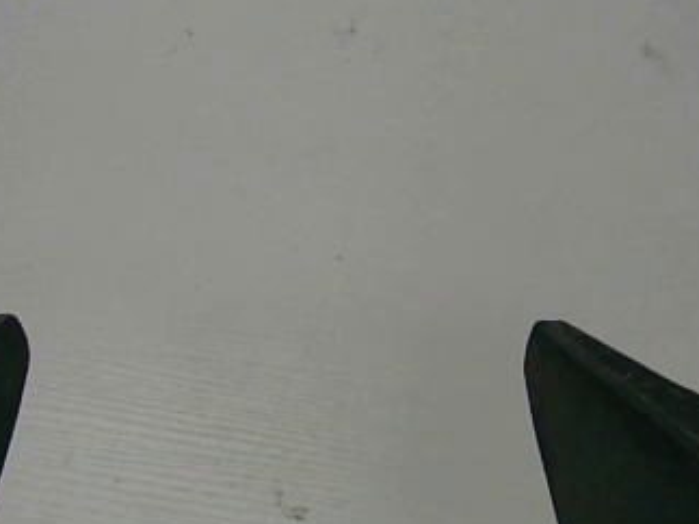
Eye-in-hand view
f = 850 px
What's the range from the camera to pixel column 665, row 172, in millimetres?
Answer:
499 millimetres
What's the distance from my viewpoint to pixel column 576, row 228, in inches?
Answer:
18.7 inches
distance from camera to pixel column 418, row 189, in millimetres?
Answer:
465 millimetres
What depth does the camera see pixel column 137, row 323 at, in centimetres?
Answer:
41.1 centimetres
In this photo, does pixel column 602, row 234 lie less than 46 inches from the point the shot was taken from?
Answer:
Yes
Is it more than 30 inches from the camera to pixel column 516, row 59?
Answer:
No
